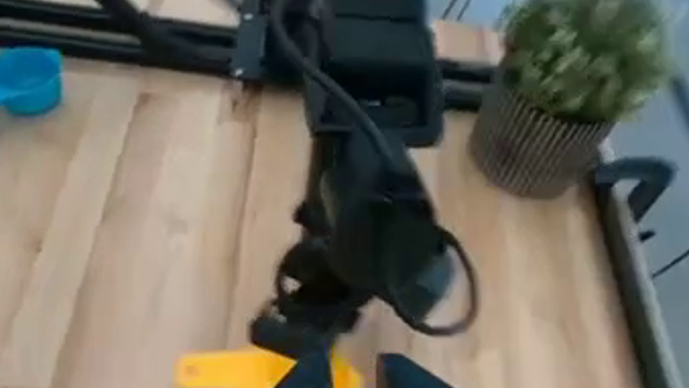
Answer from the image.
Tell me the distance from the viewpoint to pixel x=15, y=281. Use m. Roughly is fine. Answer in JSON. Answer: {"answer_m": 0.57}
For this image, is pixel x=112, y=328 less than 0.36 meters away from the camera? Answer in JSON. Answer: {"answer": false}
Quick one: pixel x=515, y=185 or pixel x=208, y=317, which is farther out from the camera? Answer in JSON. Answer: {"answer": "pixel x=515, y=185"}
